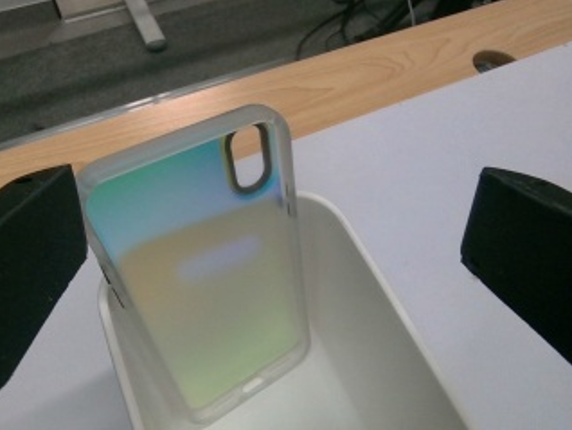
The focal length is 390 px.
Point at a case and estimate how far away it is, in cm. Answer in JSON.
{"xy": [193, 229], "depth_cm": 14.4}
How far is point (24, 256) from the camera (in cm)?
7.0
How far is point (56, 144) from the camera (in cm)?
31.9
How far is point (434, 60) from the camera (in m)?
0.39
